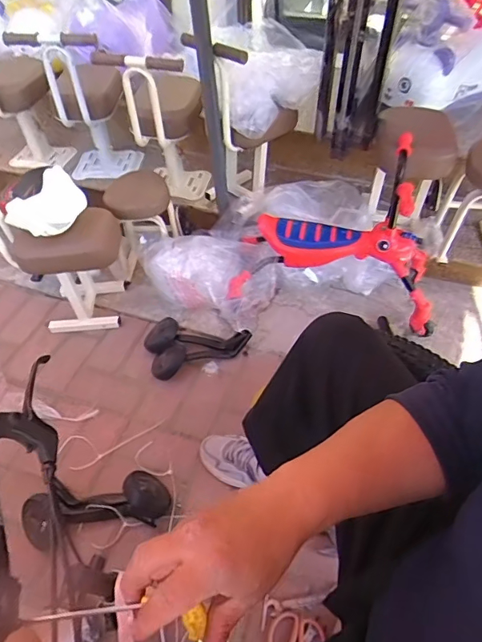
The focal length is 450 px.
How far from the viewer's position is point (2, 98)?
1498 mm

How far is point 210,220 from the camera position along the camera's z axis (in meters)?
1.50

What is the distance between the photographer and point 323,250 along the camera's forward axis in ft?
3.97

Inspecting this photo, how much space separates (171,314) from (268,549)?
3.405ft

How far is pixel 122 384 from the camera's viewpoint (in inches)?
46.64

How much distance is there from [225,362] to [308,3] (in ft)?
5.56

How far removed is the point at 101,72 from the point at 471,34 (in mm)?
1129

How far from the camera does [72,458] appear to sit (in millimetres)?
1050

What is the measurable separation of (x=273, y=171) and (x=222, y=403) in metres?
0.89

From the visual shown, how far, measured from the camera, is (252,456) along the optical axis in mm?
935

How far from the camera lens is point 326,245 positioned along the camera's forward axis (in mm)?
1204

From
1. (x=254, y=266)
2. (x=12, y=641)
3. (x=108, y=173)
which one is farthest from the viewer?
(x=108, y=173)

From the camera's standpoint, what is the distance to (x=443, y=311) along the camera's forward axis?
4.213ft

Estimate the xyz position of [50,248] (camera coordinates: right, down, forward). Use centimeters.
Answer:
(-46.2, -17.6, 110.2)

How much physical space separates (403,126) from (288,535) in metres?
1.25

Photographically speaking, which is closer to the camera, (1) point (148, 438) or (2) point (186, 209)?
(1) point (148, 438)

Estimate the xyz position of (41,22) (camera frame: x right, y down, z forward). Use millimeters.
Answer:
(-707, -1056, 1606)

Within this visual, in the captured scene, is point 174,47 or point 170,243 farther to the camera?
point 174,47

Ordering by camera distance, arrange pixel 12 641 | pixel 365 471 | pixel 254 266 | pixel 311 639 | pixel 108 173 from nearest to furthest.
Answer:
pixel 12 641
pixel 365 471
pixel 311 639
pixel 254 266
pixel 108 173

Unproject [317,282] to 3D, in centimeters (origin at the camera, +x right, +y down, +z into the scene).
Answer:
(22.7, -11.3, 134.5)

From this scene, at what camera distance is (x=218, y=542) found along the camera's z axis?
33.5 centimetres

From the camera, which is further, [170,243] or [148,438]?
[170,243]

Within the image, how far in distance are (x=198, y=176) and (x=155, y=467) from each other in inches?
40.08
